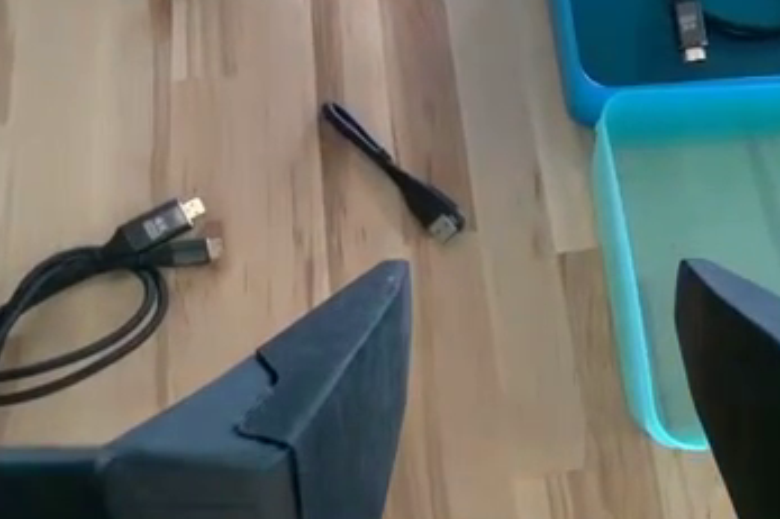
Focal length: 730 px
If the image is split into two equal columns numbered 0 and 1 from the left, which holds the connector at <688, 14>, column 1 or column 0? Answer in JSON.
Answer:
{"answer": "column 1"}
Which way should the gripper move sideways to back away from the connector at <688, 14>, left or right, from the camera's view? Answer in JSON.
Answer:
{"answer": "left"}
